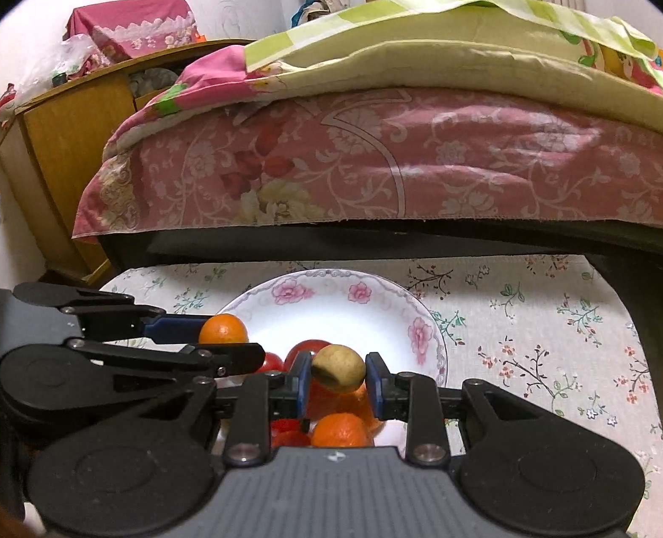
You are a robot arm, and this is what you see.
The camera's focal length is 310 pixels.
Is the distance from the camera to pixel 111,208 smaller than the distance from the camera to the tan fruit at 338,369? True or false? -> False.
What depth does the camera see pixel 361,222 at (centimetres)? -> About 27.1cm.
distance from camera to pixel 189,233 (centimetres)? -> About 34.8cm.
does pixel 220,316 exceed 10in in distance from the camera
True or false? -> False.
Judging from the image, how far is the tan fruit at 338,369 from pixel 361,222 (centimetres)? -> About 16.0cm.
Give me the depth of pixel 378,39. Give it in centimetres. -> About 21.8cm.
